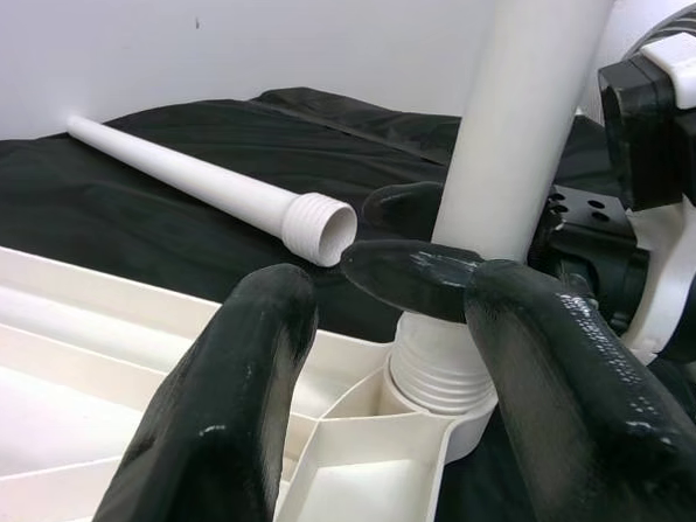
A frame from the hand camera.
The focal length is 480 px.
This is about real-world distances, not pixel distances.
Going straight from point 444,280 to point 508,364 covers 7.3 cm.
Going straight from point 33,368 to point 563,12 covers 29.3 cm.
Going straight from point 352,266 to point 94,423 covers 16.2 cm.
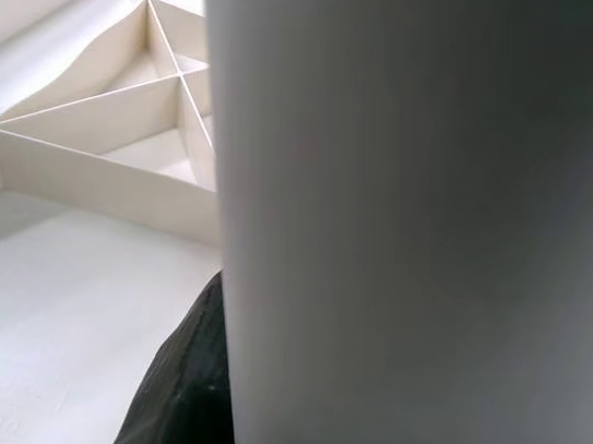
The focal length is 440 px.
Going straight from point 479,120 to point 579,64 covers 1.2 cm.
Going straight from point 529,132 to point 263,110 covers 5.1 cm.
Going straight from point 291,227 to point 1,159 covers 21.0 cm.
